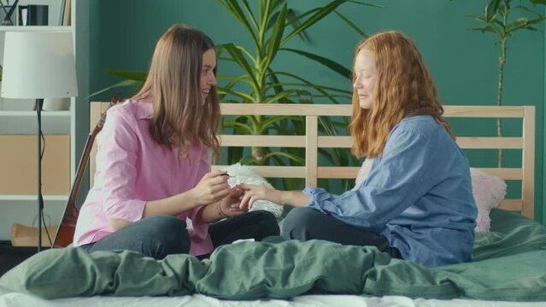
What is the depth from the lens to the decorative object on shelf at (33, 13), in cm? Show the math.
Edge pixels: (18, 15), (48, 15)
Real size parallel to the image plane ≈ 13.7 cm
Size in the image = 48 - 18 = 30 px
Focal length ≈ 940 px
Depth = focal length · real size / size in the image = 940 · 13.7 / 30 = 429.3 cm
